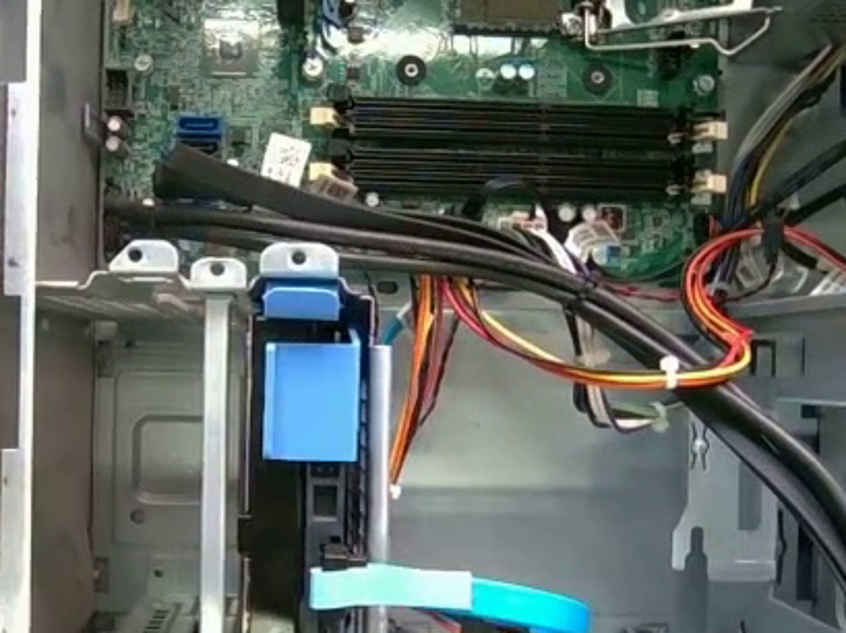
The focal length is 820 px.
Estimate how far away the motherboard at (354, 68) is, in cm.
32.7
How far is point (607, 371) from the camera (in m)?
0.244
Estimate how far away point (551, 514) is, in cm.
34.4
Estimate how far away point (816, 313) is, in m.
0.267
